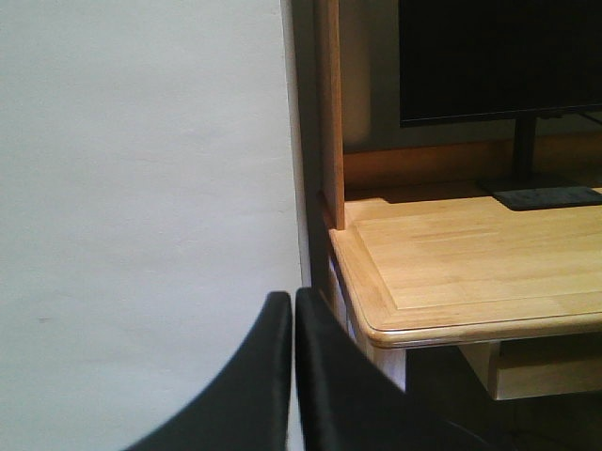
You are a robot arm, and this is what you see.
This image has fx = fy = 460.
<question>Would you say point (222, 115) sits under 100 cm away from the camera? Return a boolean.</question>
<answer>true</answer>
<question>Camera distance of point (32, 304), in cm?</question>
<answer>81.1 cm</answer>
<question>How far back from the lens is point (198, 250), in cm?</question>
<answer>79.7 cm</answer>
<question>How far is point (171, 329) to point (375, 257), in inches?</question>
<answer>15.9 in</answer>
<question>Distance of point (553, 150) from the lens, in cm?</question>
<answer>101.2 cm</answer>
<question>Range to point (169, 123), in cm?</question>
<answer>72.4 cm</answer>
